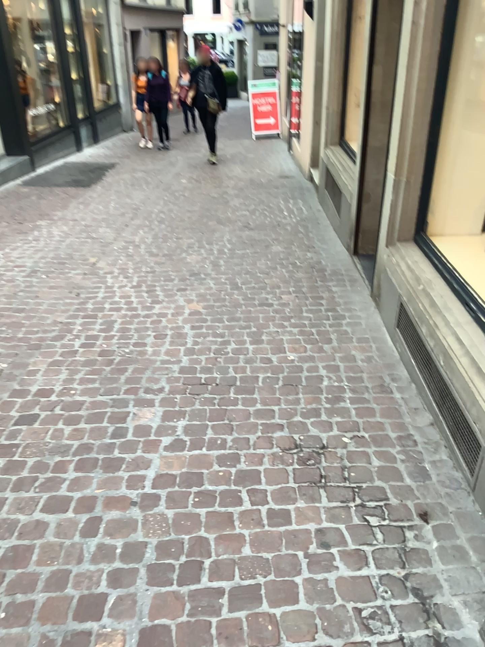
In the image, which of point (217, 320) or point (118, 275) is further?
point (118, 275)

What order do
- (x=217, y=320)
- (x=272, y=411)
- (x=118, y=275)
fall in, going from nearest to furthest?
(x=272, y=411), (x=217, y=320), (x=118, y=275)

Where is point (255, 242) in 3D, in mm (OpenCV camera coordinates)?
(125, -672, 4891)

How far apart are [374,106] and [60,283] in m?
2.64

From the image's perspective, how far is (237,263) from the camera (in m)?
4.41

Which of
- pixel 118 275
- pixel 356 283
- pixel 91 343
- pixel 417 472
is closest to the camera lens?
pixel 417 472

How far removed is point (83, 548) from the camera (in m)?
1.78

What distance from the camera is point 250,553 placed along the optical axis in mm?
1734

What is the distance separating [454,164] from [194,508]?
2266mm

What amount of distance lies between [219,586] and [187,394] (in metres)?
1.12

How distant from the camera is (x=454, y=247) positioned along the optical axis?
9.57 ft

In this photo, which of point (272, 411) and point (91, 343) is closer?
point (272, 411)

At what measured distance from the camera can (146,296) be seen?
12.6 ft

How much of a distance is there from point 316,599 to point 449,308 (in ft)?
4.50

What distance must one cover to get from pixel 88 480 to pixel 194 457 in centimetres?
42

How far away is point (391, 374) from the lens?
2.71m

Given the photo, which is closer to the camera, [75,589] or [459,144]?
[75,589]

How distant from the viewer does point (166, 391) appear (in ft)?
8.73

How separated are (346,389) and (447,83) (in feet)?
5.55

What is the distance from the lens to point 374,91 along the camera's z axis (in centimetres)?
375

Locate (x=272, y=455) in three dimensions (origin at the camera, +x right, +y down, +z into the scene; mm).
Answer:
(128, 565, 2189)

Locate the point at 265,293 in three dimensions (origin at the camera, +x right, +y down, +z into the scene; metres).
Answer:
(0.17, -0.16, 3.79)

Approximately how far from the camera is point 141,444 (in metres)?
2.28
